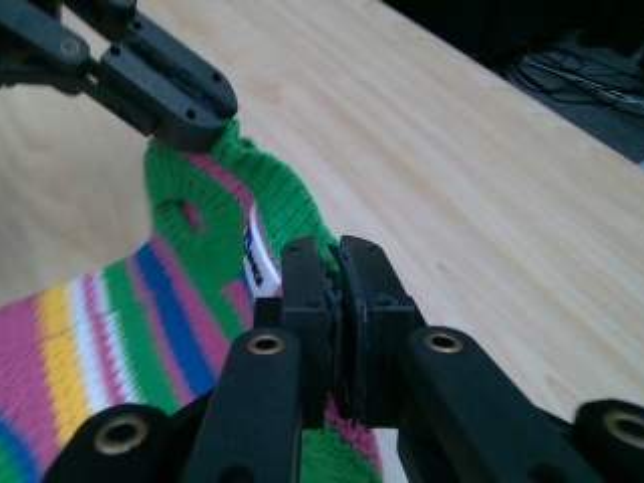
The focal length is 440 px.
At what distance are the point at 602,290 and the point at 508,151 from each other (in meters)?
0.115

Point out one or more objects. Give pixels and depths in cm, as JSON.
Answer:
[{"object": "table", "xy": [490, 202], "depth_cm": 28.4}]

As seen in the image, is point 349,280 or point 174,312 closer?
point 349,280

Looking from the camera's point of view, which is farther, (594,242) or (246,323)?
(594,242)

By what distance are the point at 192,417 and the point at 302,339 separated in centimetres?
2.2

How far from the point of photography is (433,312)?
23.0 cm

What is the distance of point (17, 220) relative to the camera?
24.2 centimetres

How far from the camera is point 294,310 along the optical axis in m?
0.073

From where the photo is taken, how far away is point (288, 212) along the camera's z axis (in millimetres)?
147

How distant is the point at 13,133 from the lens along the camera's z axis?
287 mm

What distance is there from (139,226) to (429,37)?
316 mm

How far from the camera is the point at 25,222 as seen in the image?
9.51 inches

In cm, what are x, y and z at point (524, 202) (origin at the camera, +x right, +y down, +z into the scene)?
(12.8, -2.5, 28.7)

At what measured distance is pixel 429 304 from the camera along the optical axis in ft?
0.765

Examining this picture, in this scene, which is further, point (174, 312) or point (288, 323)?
point (174, 312)

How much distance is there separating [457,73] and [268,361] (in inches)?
14.53

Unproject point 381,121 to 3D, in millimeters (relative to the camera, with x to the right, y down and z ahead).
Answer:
(43, -88, 326)

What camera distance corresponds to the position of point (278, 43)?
38.3 centimetres
